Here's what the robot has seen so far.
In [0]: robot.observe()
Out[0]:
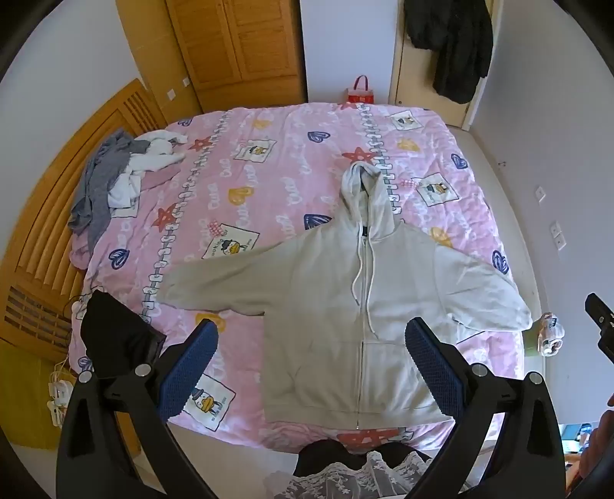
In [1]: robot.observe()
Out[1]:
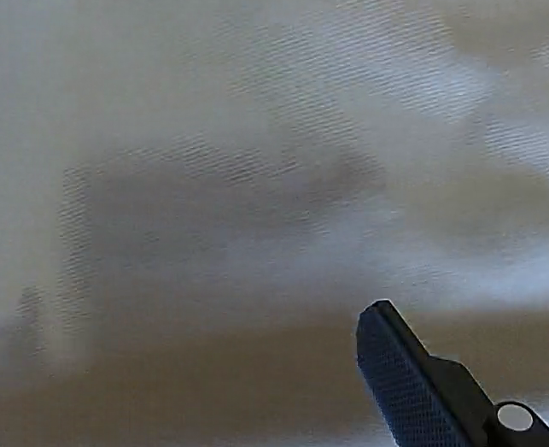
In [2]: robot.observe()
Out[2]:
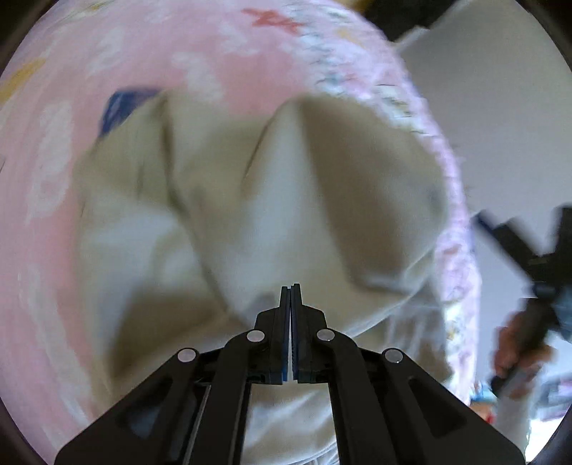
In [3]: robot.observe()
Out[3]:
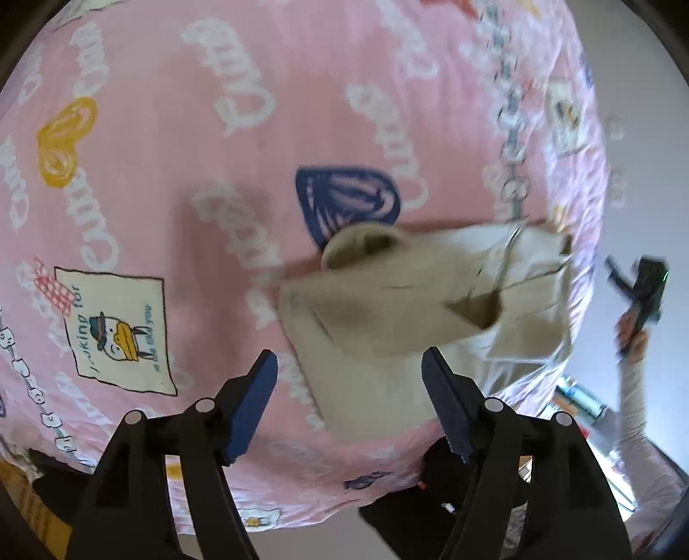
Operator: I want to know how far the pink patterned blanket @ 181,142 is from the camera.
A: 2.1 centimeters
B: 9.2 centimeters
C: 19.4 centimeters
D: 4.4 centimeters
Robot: C
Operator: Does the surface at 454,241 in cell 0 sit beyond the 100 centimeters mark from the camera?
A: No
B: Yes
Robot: A
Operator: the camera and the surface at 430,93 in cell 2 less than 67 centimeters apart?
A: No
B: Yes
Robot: A
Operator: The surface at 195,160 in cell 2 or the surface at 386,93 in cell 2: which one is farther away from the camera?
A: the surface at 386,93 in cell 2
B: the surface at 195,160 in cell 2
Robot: A
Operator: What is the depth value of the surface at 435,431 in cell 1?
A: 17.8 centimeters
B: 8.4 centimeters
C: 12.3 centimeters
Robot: B
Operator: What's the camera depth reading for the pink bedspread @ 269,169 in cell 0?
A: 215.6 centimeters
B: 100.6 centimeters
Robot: B
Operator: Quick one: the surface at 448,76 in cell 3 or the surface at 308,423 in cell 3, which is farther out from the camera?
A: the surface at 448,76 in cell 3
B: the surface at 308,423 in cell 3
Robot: B
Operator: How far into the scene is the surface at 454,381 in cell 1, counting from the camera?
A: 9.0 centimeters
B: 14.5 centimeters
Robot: A
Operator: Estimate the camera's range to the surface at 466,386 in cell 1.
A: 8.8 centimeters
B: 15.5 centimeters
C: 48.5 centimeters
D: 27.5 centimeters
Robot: A
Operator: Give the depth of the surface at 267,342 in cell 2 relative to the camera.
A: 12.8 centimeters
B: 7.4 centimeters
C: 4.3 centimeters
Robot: B
